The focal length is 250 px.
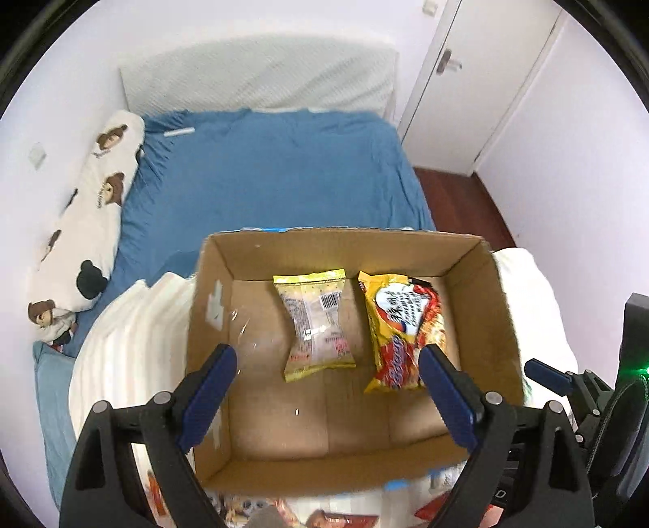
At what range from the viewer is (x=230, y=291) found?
0.30 metres

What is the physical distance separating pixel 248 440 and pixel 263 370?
9.1 cm

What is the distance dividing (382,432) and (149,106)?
1616mm

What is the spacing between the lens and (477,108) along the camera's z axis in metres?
1.25

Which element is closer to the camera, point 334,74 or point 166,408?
point 166,408

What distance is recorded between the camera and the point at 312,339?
26.2cm

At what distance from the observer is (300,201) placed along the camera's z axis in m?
0.83

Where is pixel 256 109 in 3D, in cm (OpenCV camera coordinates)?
(-35.8, -89.6, 106.7)

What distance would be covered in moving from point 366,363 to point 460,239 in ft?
0.62

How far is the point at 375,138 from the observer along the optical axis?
106.4 cm

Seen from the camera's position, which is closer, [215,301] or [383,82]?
[215,301]

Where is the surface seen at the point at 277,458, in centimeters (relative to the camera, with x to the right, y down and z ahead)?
(-5.4, 21.2, 23.0)

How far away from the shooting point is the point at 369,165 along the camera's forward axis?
97.0cm

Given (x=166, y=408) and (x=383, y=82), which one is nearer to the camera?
(x=166, y=408)

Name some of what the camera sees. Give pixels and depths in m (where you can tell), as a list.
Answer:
- white quilt (122, 345): 0.249 m
- blue bed sheet (264, 179): 0.850 m
- bear-print pillow (85, 228)
- white door (467, 81)

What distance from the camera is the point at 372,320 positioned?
0.29 m

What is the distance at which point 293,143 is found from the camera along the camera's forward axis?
95.2 cm

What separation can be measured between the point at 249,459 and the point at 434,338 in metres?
0.27
